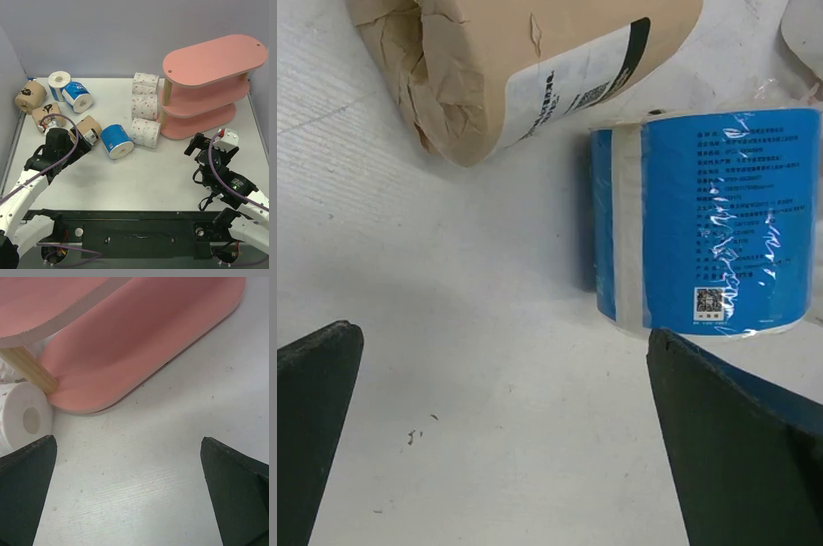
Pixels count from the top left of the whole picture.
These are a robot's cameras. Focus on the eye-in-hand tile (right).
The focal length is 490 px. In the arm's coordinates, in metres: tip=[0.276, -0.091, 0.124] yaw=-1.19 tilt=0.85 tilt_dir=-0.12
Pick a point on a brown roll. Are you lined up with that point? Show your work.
Brown roll: pixel (528, 57)
Where the gripper would land if lowered straight down: (398, 277)
Gap right in the picture ≈ 0.021 m
Gap up in the picture ≈ 0.087 m
Picture right, in the arm's axes = (cos(yaw), sin(yaw)) = (cos(-1.19), sin(-1.19)) = (0.372, -0.928)
Picture up, in the arm's axes = (-sin(yaw), cos(yaw)) = (0.928, 0.372)
Move = gap right × picture right + gap up × picture up = 0.021 × (0.372, -0.928) + 0.087 × (0.928, 0.372) = (0.089, 0.013) m
New position = tip + move = (0.276, -0.091) + (0.089, 0.013) = (0.365, -0.078) m
Distance to move = √(0.089² + 0.013²) = 0.090 m
Lined up (within 0.02 m)? 0.090 ≥ 0.02, so no
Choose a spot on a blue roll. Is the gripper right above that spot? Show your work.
Blue roll: pixel (709, 221)
Where the gripper would land if lowered straight down: (398, 277)
Gap right in the picture ≈ 0.112 m
Gap up in the picture ≈ 0.032 m
Picture right, in the arm's axes = (cos(yaw), sin(yaw)) = (cos(-1.19), sin(-1.19)) = (0.372, -0.928)
Picture up, in the arm's axes = (-sin(yaw), cos(yaw)) = (0.928, 0.372)
Move = gap right × picture right + gap up × picture up = 0.112 × (0.372, -0.928) + 0.032 × (0.928, 0.372) = (0.071, -0.092) m
New position = tip + move = (0.276, -0.091) + (0.071, -0.092) = (0.347, -0.183) m
Distance to move = √(0.071² + (-0.092)²) = 0.116 m
Lined up (within 0.02 m)? 0.116 ≥ 0.02, so no
